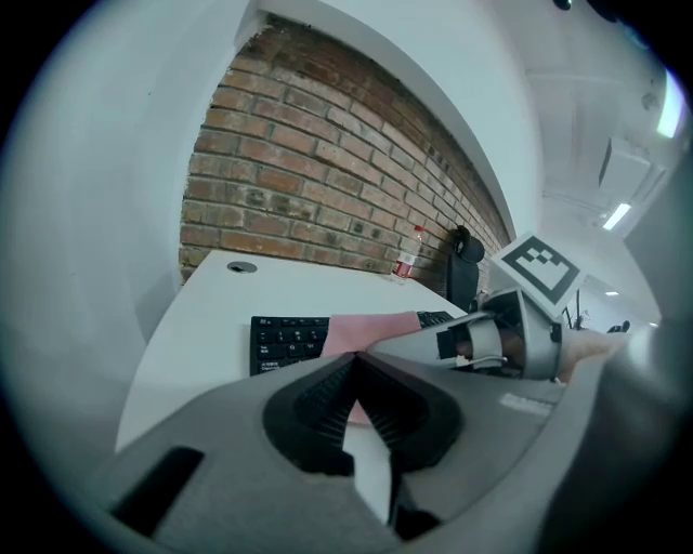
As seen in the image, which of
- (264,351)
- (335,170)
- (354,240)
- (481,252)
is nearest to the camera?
(264,351)

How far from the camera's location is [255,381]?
0.065m

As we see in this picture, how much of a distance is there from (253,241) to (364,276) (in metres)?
0.361

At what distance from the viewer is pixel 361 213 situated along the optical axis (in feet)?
1.705

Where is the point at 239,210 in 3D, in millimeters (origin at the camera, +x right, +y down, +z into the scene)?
(-283, -161, 352)

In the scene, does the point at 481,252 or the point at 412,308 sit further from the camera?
the point at 481,252

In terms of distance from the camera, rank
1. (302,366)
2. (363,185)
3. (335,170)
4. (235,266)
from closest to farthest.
(302,366)
(235,266)
(335,170)
(363,185)

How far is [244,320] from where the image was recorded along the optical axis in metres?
0.197

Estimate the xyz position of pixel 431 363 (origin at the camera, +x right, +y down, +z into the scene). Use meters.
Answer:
(0.056, 0.063, 0.100)

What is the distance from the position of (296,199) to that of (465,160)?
87.8cm

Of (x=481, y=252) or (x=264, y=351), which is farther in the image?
(x=481, y=252)

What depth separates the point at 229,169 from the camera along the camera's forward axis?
0.981 feet

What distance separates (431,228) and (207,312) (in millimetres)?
836

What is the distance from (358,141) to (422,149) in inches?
11.50

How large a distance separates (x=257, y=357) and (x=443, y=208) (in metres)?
0.882

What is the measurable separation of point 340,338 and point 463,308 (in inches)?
33.55

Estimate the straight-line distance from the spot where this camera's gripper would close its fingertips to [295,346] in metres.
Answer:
0.087

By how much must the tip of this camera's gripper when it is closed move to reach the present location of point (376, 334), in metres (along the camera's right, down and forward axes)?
(0.016, 0.005, 0.039)

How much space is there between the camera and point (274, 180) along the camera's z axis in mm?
363

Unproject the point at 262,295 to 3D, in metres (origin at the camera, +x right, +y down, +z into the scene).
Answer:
(-0.156, 0.039, 0.265)

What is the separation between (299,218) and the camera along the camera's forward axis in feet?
1.424

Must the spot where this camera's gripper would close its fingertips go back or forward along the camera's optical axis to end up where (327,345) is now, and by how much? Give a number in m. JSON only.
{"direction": "forward", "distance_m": 0.043}

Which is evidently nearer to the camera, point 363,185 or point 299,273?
point 299,273

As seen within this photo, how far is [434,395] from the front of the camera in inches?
2.12

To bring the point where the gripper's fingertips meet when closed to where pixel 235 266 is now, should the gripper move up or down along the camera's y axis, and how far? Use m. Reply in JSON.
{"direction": "up", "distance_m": 0.069}

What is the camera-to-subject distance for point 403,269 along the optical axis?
0.560 meters

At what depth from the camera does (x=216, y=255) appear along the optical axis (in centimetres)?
32.8
